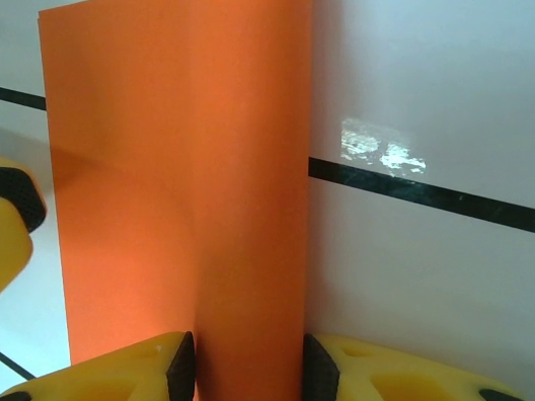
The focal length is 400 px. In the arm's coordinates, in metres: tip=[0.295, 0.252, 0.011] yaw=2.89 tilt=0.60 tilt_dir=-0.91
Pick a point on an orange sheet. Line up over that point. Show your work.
Orange sheet: pixel (177, 75)
Where the gripper would land: (252, 351)
Gap right in the picture ≈ -0.020 m
Gap up in the picture ≈ 0.064 m
Picture right, in the arm's axes = (cos(yaw), sin(yaw)) = (cos(2.89), sin(2.89)) = (-0.969, 0.249)
Picture up, in the arm's axes = (-sin(yaw), cos(yaw)) = (-0.249, -0.969)
Move = gap right * picture right + gap up * picture up = -0.020 * (-0.969, 0.249) + 0.064 * (-0.249, -0.969) = (0.003, -0.067) m
New position = tip + move = (0.295, 0.252) + (0.003, -0.067) = (0.298, 0.185) m
Length of the move = sqrt(0.003^2 + (-0.067)^2) = 0.067 m
Lined up already (within 0.02 m)? 0.067 >= 0.02, so no
